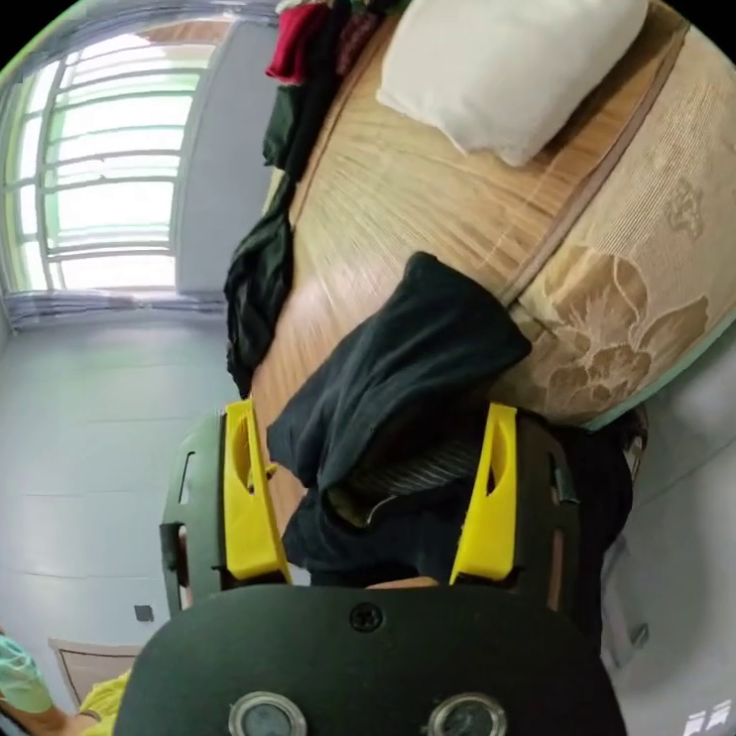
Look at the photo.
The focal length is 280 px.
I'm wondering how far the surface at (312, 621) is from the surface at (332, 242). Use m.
0.619 meters
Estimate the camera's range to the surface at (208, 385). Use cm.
221.1 centimeters
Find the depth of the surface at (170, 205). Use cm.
183.4 centimeters
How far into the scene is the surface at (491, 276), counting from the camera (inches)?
8.9 inches
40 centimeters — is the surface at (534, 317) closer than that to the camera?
yes
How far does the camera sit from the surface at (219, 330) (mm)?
2640 millimeters
